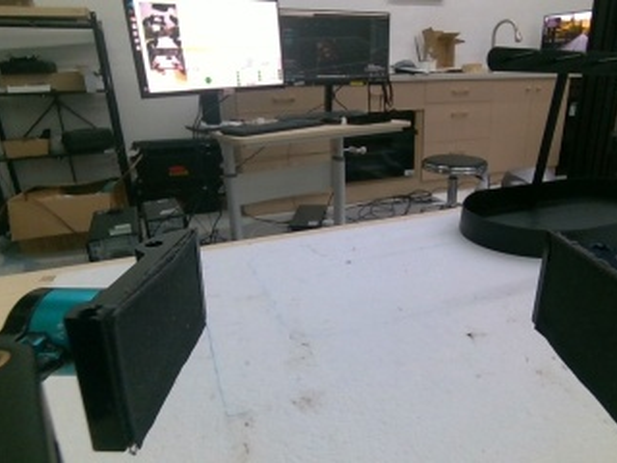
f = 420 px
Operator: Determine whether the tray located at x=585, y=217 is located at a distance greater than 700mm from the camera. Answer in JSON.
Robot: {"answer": false}
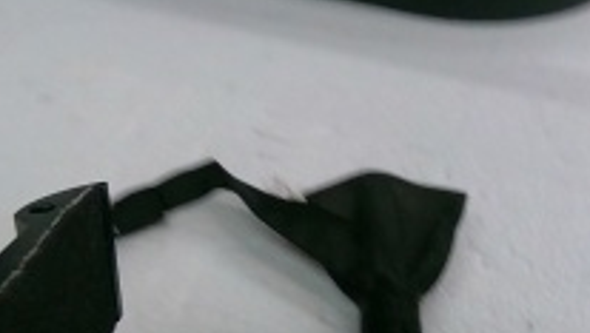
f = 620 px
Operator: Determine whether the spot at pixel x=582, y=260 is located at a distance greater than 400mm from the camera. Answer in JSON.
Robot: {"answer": false}
